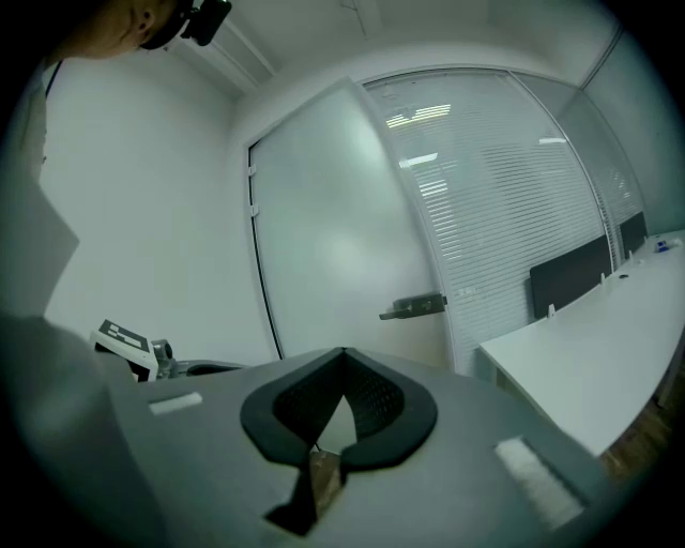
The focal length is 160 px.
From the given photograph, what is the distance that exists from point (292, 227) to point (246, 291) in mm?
462

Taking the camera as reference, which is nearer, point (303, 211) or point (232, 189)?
point (303, 211)

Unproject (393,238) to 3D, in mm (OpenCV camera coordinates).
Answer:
(210, -142, 668)

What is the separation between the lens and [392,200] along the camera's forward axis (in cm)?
67.0

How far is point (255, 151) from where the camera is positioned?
3.130 feet

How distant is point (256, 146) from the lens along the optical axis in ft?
3.133

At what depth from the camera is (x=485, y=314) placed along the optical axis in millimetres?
530

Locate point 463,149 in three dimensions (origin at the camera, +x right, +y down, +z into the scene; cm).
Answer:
(56.4, -57.5, 54.7)

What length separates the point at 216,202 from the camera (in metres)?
0.909

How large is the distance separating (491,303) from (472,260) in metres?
0.199

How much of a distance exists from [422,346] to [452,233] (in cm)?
48.8

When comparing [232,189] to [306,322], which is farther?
[232,189]

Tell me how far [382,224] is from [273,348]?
0.875 meters

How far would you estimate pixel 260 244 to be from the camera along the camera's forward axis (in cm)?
88.8

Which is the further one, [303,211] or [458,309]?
[303,211]

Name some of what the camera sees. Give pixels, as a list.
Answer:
- handle (416,306)

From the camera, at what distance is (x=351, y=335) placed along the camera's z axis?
0.715 m

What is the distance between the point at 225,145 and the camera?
103.2cm
